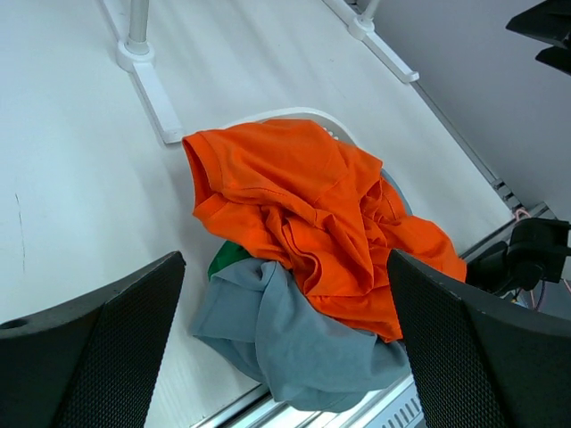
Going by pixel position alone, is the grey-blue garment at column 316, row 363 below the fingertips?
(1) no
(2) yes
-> (2)
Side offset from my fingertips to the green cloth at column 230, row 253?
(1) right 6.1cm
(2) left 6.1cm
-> (2)
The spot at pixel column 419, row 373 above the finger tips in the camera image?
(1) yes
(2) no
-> (2)
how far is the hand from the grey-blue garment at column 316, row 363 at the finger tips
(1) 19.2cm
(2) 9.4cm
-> (1)
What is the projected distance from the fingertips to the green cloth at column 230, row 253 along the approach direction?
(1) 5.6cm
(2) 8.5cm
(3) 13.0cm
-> (3)
